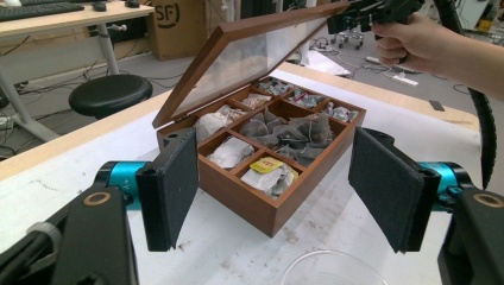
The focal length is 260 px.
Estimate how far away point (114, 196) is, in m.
0.069
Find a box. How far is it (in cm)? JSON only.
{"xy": [177, 19], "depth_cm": 235.4}
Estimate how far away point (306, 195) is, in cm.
31.6
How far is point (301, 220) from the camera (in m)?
0.297
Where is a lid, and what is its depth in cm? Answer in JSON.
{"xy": [251, 44], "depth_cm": 27.4}
